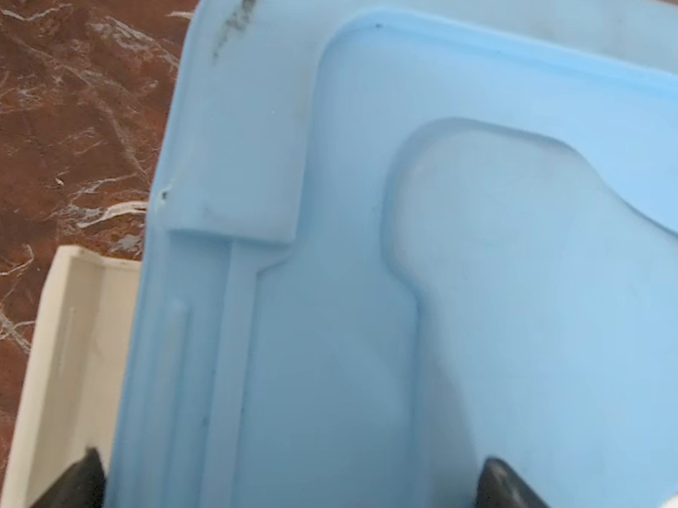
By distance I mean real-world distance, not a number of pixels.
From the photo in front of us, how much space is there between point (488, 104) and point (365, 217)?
39 millimetres

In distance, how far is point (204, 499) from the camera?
78 millimetres

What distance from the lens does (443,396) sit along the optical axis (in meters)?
0.101

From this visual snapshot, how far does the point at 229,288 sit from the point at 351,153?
1.40 inches

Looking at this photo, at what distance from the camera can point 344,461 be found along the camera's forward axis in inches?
3.60

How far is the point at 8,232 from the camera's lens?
236 mm

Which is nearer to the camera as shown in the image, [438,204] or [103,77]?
[438,204]

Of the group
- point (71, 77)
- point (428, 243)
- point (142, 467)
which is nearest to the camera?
point (142, 467)

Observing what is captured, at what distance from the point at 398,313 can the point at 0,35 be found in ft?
0.875

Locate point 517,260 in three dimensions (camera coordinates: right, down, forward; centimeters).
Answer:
(3.6, 0.1, 11.0)

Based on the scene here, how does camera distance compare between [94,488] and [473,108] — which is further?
[473,108]

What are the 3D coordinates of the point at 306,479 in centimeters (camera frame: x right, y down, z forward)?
(-0.6, 3.5, 8.8)

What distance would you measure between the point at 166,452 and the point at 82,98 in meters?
0.234

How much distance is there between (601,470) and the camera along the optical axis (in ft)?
0.364

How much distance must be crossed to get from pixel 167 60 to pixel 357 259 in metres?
0.224

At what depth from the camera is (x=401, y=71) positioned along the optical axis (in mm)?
107

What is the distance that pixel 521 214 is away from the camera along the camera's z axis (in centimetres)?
11.1

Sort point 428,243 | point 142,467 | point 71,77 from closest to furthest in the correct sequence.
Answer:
point 142,467, point 428,243, point 71,77

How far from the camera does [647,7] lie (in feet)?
0.410

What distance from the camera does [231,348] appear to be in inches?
3.34

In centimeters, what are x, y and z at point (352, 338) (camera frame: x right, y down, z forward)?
(0.2, 1.4, 9.5)

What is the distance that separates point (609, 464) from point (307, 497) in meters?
0.063

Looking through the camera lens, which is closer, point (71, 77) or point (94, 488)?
point (94, 488)
